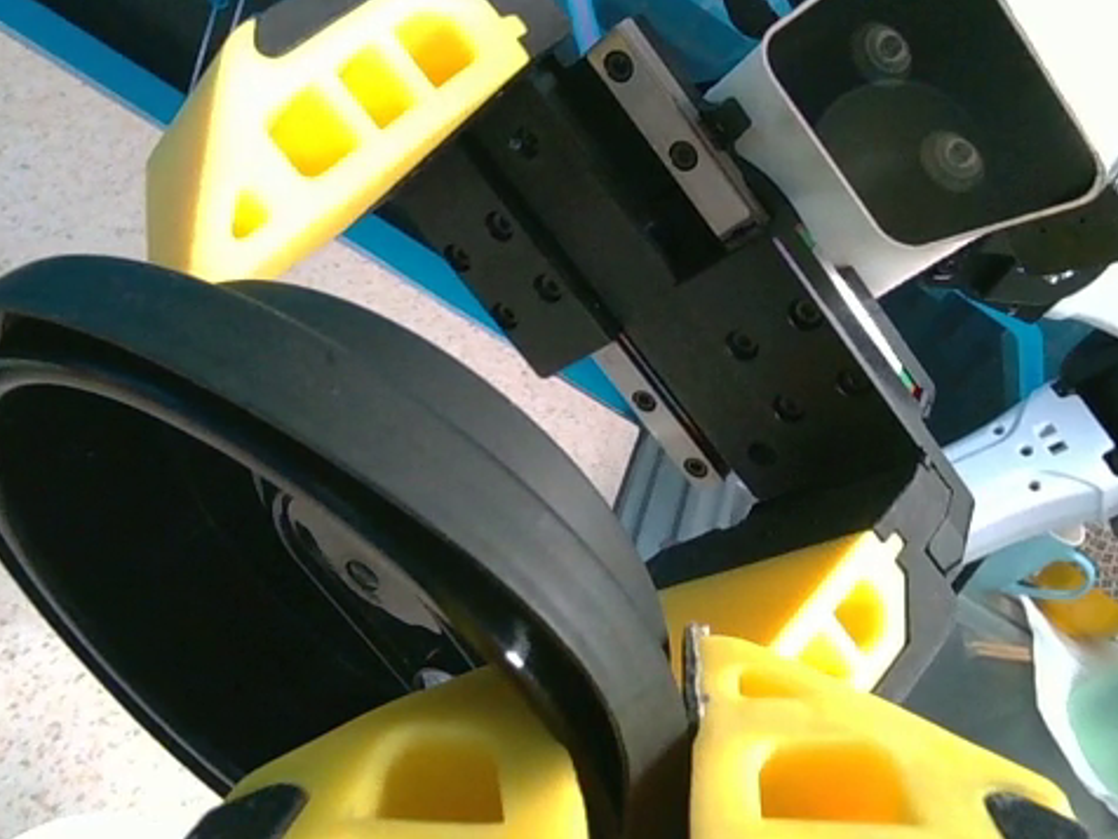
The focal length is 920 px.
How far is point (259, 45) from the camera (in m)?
0.119
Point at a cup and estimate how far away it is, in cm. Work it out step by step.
Position in the image: (1013, 567)
Endpoints: (969, 583), (1089, 561)
Span in the image = √((1089 - 969)² + (583 - 561)²) = 122 px
Physical span ≈ 10.9 cm
Distance = focal length × physical span / span in the image = 920 × 10.9 / 122 = 82.2 cm
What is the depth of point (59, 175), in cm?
63.2
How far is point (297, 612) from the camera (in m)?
0.119
